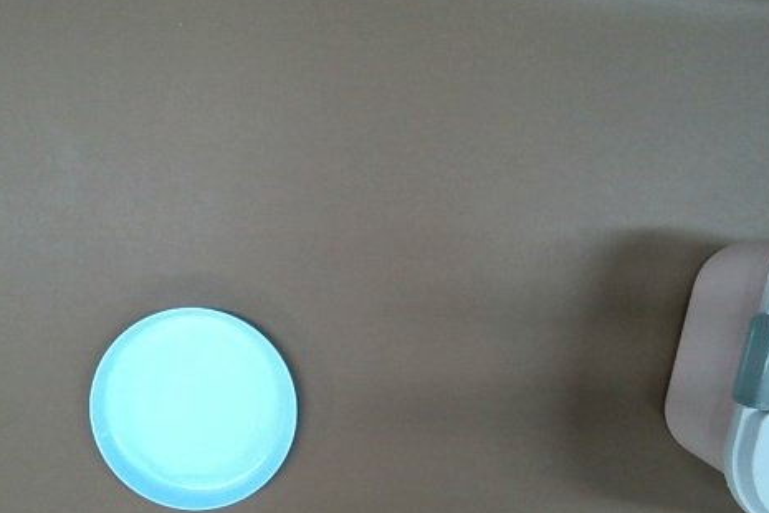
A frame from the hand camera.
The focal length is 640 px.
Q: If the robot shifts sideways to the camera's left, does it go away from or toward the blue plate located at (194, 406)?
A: Toward.
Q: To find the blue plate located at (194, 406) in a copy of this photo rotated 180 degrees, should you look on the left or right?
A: Right.
